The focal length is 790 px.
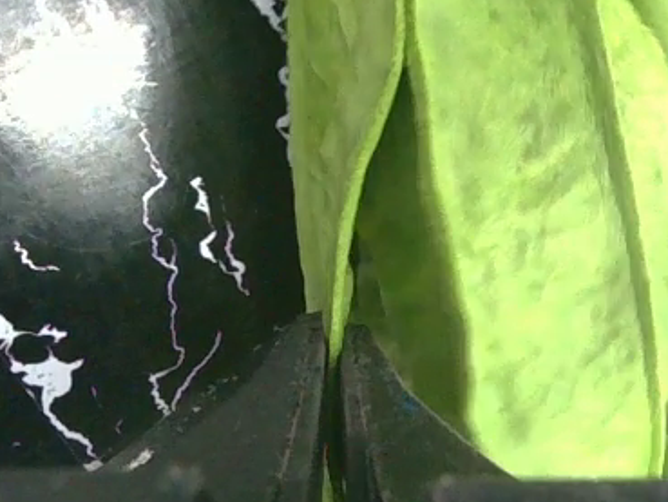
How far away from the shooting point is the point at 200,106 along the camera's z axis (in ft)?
0.48

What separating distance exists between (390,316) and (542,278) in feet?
0.08

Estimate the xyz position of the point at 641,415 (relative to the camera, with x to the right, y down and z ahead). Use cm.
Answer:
(5.5, 3.0, 14.0)

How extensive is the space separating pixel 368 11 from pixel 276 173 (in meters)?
0.05

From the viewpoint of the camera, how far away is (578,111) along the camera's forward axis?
0.13 m

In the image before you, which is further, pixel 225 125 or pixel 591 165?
pixel 225 125

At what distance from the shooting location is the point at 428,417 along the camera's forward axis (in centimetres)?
9.5

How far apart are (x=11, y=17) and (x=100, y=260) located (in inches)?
1.74

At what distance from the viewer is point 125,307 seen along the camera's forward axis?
14.9 centimetres

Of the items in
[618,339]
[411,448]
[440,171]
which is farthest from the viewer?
[618,339]

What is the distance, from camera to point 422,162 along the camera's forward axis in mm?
115

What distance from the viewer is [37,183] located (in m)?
0.13

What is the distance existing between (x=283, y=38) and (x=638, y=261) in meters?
0.08

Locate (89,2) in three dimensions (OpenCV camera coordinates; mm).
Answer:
(-40, -41, 130)

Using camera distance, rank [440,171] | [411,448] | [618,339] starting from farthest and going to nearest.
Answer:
[618,339] → [440,171] → [411,448]

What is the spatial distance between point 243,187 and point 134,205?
22mm

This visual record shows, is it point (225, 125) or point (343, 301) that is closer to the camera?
point (343, 301)

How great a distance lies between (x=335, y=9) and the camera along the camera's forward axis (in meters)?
0.12

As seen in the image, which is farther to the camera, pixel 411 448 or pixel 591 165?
pixel 591 165

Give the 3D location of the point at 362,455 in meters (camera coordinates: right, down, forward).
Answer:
(0.003, 0.022, 0.085)

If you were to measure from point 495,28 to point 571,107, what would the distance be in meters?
0.02

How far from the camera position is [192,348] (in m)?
0.16

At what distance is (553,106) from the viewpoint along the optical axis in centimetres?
12.4
